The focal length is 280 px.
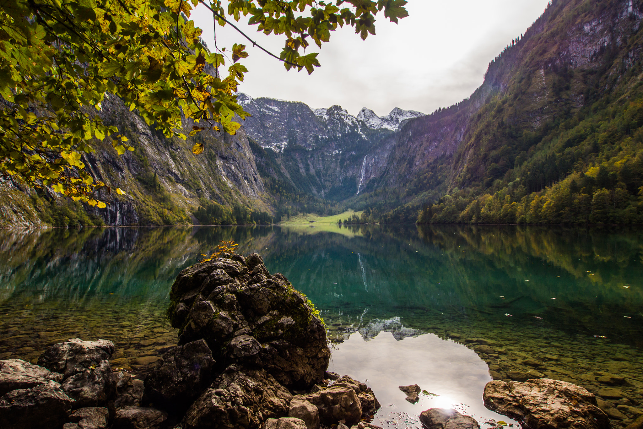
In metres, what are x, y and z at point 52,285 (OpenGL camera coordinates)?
(-19.09, -5.04, -19.88)

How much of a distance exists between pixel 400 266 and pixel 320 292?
51.1 feet

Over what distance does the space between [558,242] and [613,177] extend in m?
54.8

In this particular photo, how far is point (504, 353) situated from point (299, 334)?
819cm

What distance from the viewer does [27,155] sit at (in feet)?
19.0

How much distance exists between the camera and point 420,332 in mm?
13211

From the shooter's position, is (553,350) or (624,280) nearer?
(553,350)

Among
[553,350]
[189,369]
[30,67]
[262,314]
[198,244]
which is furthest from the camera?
[198,244]

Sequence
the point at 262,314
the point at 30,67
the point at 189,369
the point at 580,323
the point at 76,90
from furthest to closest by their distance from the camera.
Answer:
the point at 580,323 → the point at 262,314 → the point at 189,369 → the point at 76,90 → the point at 30,67

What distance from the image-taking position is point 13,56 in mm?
3303

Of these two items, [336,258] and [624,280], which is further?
[336,258]

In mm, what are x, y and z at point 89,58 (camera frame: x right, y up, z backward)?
(-3239, 2182, -3916)

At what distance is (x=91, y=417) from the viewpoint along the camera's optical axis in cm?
524

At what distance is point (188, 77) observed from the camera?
3213 mm

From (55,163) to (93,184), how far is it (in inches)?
31.5

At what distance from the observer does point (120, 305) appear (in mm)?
16156

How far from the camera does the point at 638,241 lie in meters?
42.1

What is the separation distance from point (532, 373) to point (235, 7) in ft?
40.9

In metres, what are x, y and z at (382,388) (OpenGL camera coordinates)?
(1.85, -5.28, -8.51)

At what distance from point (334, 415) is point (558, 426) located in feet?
16.5

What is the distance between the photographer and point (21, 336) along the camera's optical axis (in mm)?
10648

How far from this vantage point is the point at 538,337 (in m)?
12.1

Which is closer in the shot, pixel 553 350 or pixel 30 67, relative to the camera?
pixel 30 67
